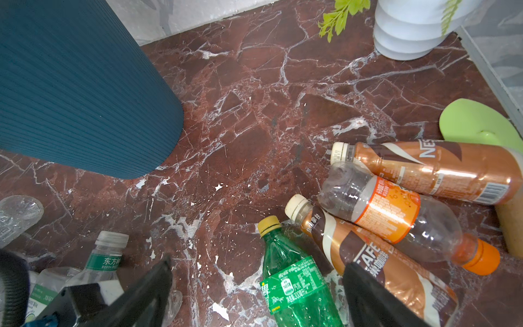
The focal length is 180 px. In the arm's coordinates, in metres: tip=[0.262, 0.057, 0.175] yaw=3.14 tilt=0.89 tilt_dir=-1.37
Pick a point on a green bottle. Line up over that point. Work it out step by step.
Green bottle: at (297, 282)
Where the gripper would land: (284, 257)
Offset right in the image ~ 0.013 m
Offset up in the image ~ -0.023 m
Image right, in the arm's axes = (cos(yaw), sin(yaw)) = (cos(3.14), sin(3.14)) = (-1.000, 0.002)
Image up, in the arm's axes = (-sin(yaw), cos(yaw)) = (-0.002, -1.000)
Move = offset right * image right + offset up * image up = 0.013 * (-1.000, 0.002) + (-0.023) * (-0.002, -1.000) = (-0.013, 0.023) m
Goal = tip + move = (0.262, 0.057) + (-0.013, 0.023) = (0.249, 0.080) m
Length of the move = sqrt((-0.013)**2 + 0.023**2) = 0.026 m
Already lined up (within 0.02 m)? 0.026 >= 0.02, so no
